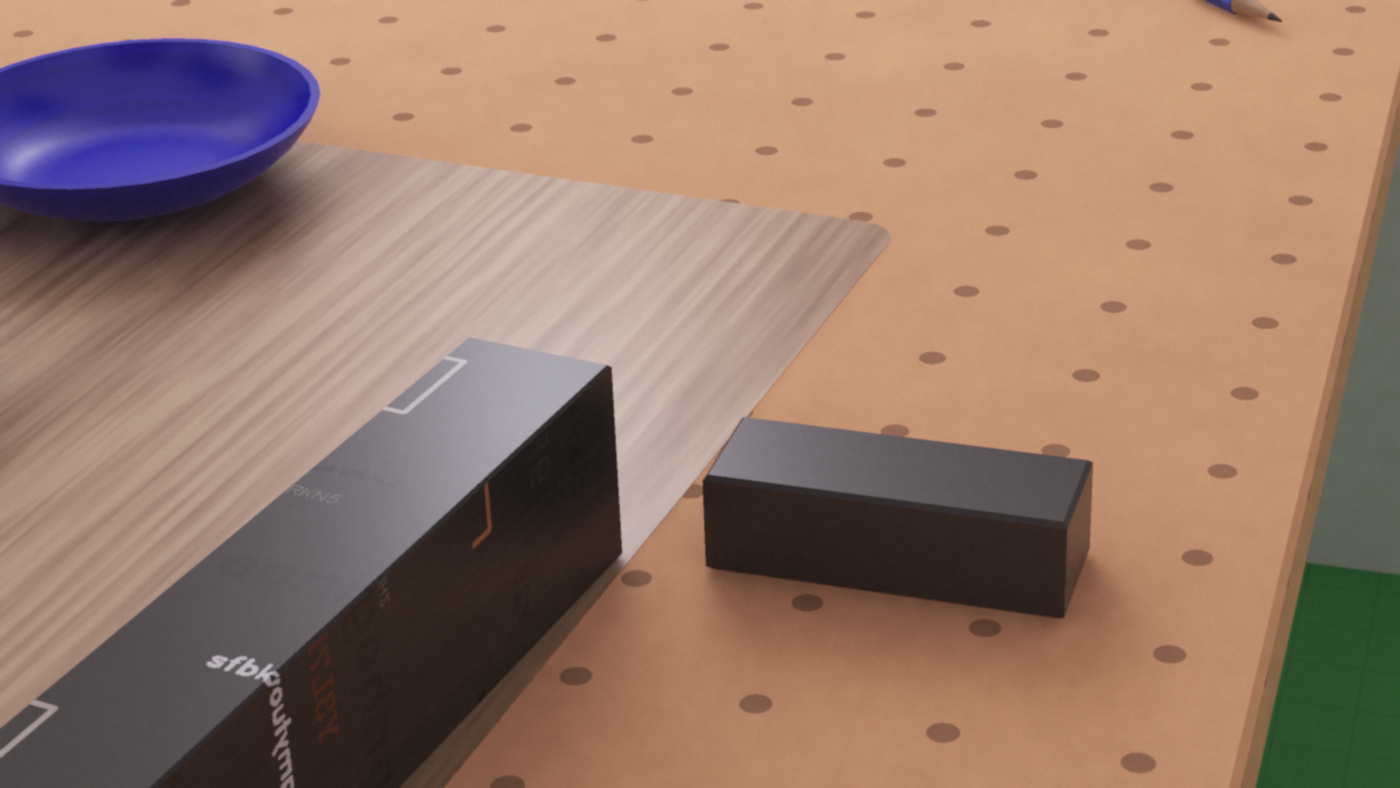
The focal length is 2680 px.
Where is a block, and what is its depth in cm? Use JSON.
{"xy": [899, 516], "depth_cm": 59.7}
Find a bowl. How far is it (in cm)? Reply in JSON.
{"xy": [145, 125], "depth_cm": 85.7}
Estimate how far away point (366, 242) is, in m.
0.785
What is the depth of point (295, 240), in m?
0.788
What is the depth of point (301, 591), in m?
0.523
